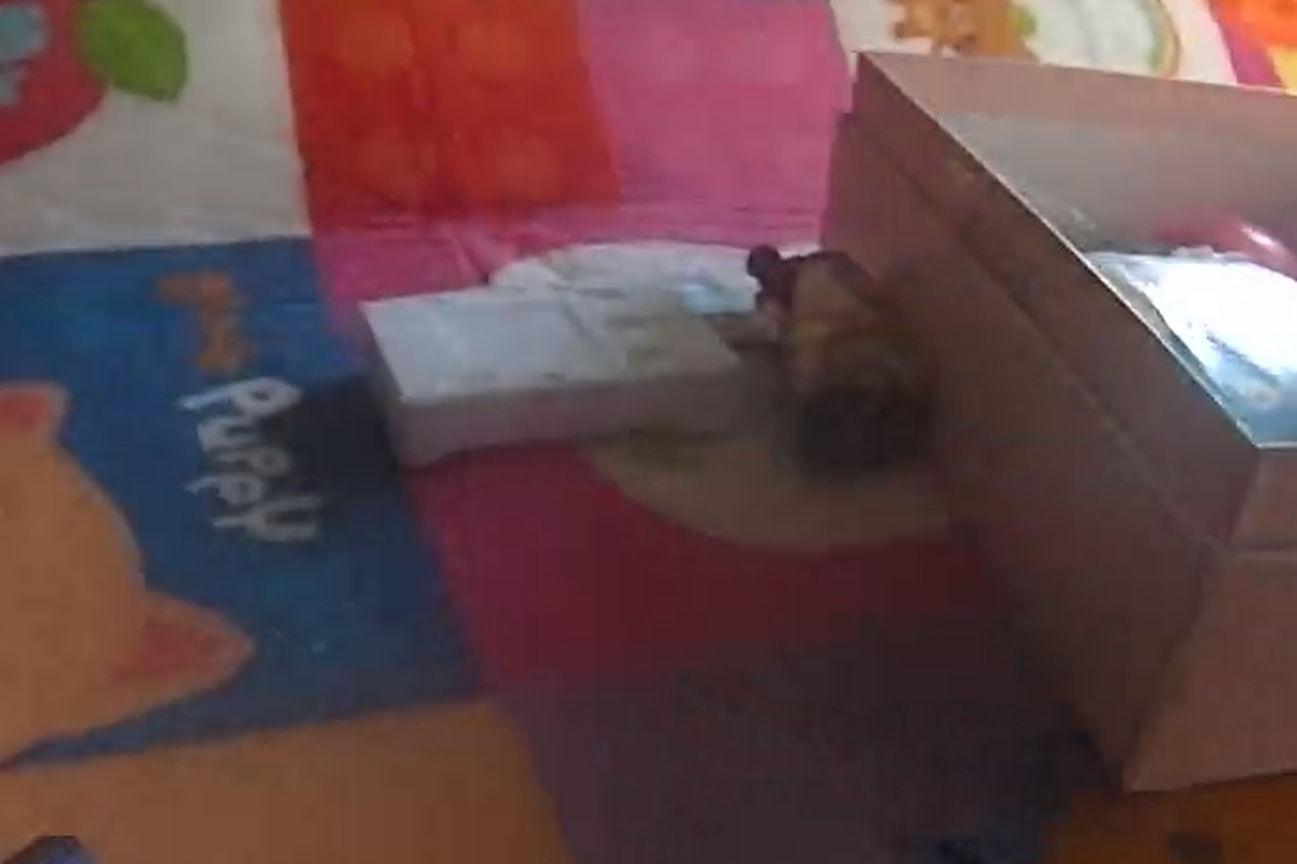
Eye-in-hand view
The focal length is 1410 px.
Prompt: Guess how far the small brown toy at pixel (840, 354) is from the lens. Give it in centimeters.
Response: 29.1 cm

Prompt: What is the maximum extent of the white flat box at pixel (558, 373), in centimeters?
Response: 7.7 cm

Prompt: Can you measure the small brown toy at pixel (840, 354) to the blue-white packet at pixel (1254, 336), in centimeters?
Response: 8.9 cm

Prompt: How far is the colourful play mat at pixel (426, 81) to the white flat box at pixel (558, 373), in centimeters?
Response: 16.2 cm

